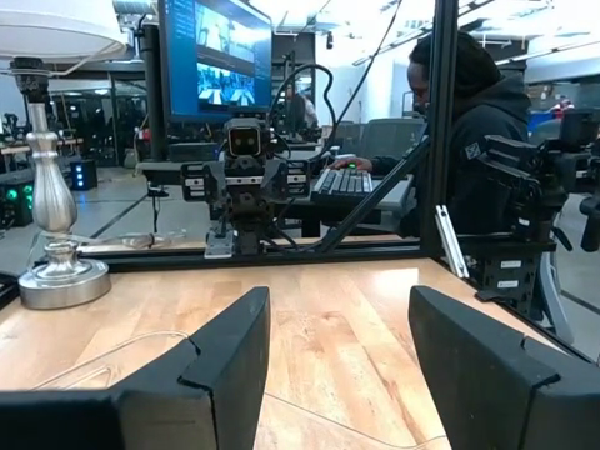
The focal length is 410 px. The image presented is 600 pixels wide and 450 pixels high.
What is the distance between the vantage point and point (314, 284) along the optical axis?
0.675 metres

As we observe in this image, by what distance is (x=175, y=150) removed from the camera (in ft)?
4.004

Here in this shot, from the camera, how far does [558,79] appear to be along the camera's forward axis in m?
5.027

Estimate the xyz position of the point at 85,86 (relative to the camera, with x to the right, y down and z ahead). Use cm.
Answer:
(-277.6, -178.7, 523.3)

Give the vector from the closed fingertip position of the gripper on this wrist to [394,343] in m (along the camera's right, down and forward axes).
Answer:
(0.104, 0.124, 0.382)

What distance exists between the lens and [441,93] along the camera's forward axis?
735mm

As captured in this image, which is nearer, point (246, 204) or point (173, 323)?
point (173, 323)

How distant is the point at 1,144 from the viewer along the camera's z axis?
4.205 meters

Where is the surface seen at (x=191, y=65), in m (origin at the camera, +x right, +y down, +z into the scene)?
(-0.301, -0.443, 1.130)

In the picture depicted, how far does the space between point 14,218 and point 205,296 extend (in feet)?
15.332

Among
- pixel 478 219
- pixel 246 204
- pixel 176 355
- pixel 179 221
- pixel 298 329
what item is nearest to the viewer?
pixel 176 355

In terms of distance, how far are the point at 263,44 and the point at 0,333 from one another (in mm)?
1292

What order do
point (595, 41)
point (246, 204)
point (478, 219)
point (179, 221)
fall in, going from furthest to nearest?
point (595, 41) → point (179, 221) → point (478, 219) → point (246, 204)

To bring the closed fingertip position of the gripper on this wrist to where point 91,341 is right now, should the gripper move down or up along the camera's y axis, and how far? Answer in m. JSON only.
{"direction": "down", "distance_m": 0.124}

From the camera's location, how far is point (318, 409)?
1.235 ft

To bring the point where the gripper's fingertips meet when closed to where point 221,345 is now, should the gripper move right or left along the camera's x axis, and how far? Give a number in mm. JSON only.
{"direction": "left", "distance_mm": 24}

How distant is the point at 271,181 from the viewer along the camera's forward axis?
57.7cm

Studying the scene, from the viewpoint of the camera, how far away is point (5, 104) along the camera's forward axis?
15.177 feet

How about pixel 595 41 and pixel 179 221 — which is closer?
pixel 179 221

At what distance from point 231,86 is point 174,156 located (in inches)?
12.29

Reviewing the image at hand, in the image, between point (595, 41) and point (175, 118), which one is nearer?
point (175, 118)

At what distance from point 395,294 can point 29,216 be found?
4865 millimetres

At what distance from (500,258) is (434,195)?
198 millimetres

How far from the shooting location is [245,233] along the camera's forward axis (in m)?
0.764

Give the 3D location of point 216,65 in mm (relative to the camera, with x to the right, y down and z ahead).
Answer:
(-255, -488, 1245)

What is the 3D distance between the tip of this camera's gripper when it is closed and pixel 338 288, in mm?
556

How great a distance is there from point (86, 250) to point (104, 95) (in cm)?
526.4
